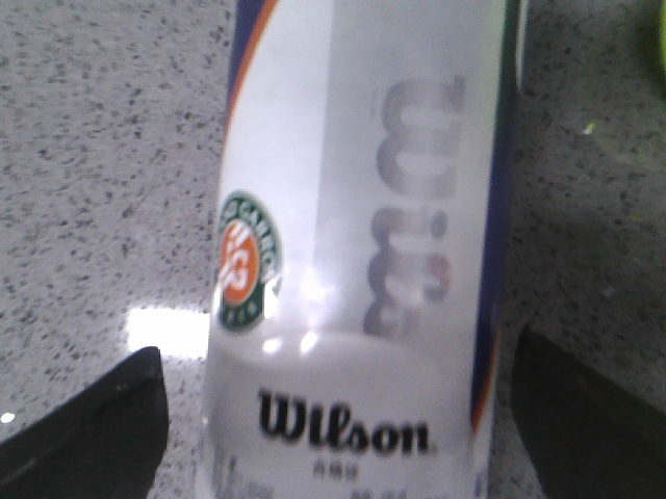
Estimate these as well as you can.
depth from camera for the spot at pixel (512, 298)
~168 mm
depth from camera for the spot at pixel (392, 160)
~101 mm
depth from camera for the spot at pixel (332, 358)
~101 mm
